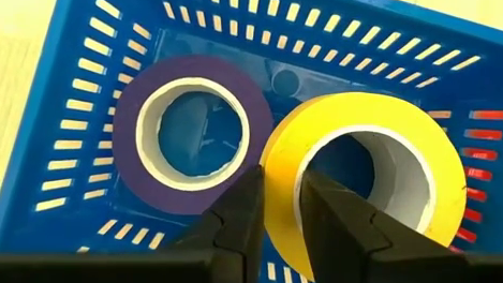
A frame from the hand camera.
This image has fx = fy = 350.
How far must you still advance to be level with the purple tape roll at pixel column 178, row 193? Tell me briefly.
Approx. 0.7 in.
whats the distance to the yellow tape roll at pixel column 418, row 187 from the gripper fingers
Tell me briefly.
Close to 1.7 in.
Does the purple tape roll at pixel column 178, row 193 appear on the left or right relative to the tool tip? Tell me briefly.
Left!
